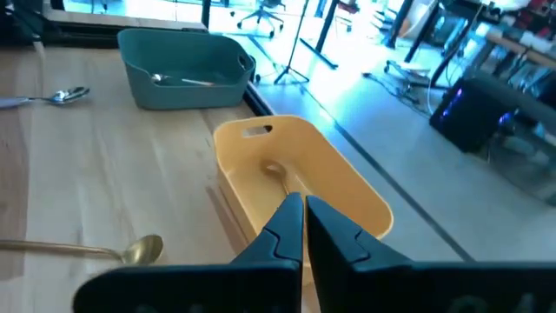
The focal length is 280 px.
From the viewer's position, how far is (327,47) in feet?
11.66

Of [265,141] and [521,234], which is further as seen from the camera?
[521,234]

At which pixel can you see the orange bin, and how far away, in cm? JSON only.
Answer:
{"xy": [304, 178], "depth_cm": 41.3}

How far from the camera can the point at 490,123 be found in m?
2.30

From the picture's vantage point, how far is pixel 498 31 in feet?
8.12

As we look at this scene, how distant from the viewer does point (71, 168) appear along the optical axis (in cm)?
33.5

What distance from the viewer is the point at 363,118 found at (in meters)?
2.43

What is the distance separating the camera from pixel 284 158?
425 mm

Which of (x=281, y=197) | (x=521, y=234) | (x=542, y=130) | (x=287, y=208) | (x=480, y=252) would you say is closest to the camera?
(x=287, y=208)

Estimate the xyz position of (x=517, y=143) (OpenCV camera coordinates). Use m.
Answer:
(2.184, -0.119, 2.608)

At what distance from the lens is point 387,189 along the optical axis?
1834 millimetres

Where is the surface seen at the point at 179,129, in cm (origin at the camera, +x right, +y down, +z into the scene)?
(-16.2, -4.3, 43.6)

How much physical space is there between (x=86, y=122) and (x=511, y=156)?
3.26 meters

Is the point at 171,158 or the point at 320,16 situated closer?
the point at 171,158

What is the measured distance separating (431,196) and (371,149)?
51.8 cm

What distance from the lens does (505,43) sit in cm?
232.8

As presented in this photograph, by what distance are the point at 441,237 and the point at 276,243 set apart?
1.88 meters

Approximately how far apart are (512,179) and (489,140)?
400 millimetres
